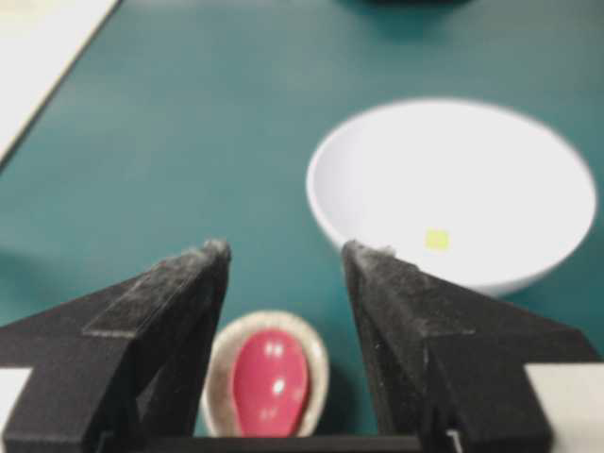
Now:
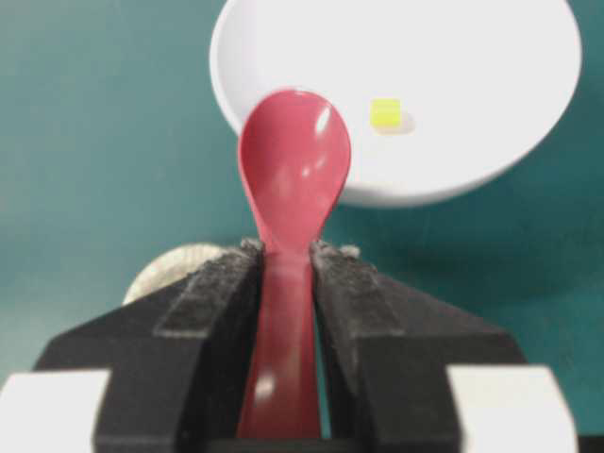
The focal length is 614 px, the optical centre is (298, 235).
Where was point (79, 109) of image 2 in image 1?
[191, 211]
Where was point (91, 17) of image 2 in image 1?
[209, 149]
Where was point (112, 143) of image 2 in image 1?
[213, 238]
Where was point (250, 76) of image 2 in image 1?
[334, 194]
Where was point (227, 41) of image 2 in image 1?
[322, 165]
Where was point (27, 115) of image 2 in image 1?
[149, 210]
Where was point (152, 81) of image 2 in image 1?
[251, 198]
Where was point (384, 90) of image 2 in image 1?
[438, 222]
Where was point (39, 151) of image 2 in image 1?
[154, 237]
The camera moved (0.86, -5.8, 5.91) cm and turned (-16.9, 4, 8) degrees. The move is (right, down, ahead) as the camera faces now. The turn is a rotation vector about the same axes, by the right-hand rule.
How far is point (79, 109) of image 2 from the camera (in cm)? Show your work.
Match in image 1: (191, 211)
Lens distortion: small
With the camera's turn undone = (191, 211) rotated by (16.9, -4, -8) degrees = (123, 41)
Parallax in y = 41 - 109 = -68 px
Pixels from centre = 41 - 235 = -194 px
Depth = (focal length * move down - pixels from centre * move ahead) / parallax = (614 * (-5.8) - (-194) * 5.91) / (-68) = (-3561.2 - (-1146.54)) / (-68) = -2414.66 / (-68) = 35.5 cm
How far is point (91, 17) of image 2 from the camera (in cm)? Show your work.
Match in image 1: (209, 149)
Lens distortion: small
With the camera's turn undone = (209, 149) rotated by (16.9, -4, -8) degrees = (129, -33)
Parallax in y = -33 - 17 = -50 px
Pixels from centre = -33 - 235 = -268 px
Depth = (focal length * move down - pixels from centre * move ahead) / parallax = (614 * (-5.8) - (-268) * 5.91) / (-50) = (-3561.2 - (-1583.88)) / (-50) = -1977.32 / (-50) = 39.5 cm
